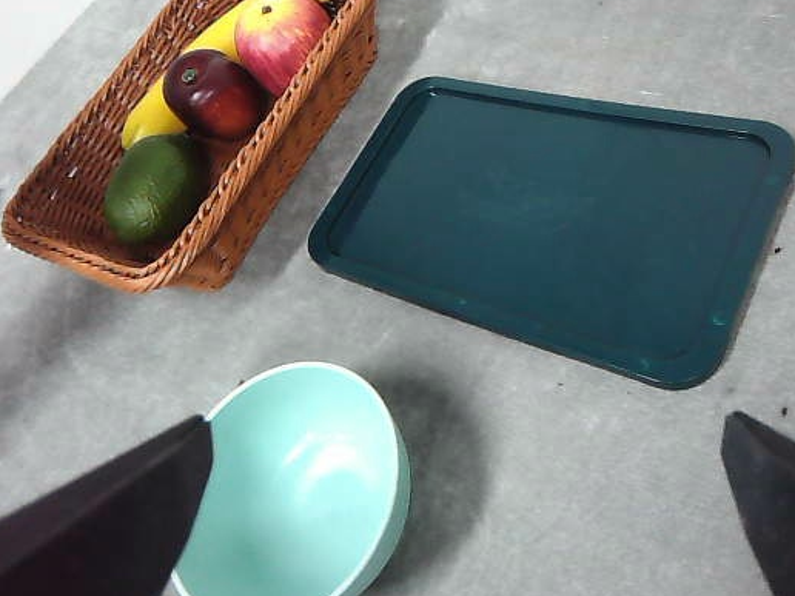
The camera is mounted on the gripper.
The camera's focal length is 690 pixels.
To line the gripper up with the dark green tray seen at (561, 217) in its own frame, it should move 0.05 m to the right and 0.05 m down.
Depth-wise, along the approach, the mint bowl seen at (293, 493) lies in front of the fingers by 0.20 m.
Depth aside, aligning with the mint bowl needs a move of 0.09 m to the left and 0.17 m down.
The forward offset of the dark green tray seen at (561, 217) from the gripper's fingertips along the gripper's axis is 0.28 m.
